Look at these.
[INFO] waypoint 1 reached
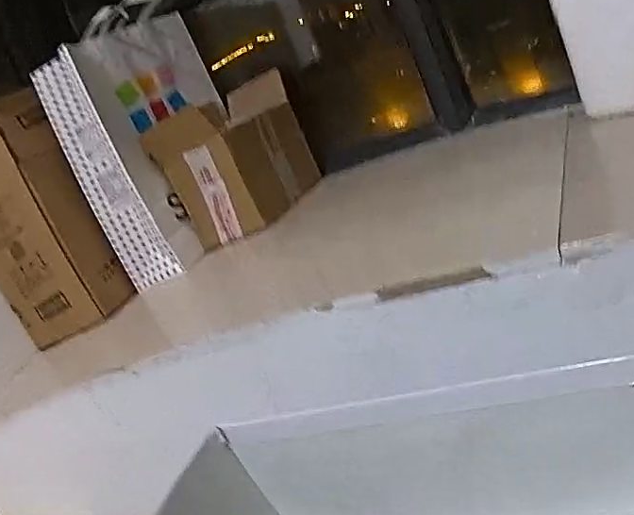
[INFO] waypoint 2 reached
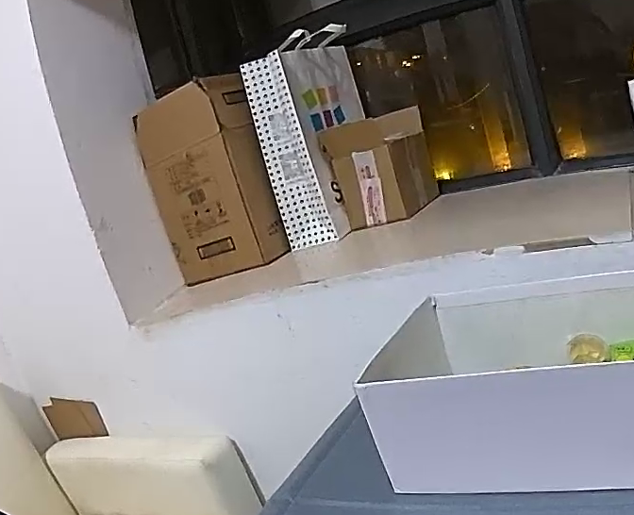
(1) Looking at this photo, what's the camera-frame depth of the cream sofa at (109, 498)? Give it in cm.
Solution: about 121.9 cm
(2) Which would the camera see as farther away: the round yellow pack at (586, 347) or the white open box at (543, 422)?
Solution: the round yellow pack
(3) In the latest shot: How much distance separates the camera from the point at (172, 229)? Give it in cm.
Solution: about 123.0 cm
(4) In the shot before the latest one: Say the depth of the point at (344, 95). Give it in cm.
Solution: about 98.1 cm
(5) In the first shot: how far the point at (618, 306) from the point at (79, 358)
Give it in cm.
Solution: about 67.3 cm
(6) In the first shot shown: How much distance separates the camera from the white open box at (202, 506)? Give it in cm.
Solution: about 34.9 cm
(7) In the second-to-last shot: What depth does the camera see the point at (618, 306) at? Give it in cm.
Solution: about 35.9 cm
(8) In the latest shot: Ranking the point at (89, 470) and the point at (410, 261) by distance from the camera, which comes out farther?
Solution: the point at (89, 470)
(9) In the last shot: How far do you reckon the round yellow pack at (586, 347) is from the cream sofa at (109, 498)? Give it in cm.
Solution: about 111.4 cm
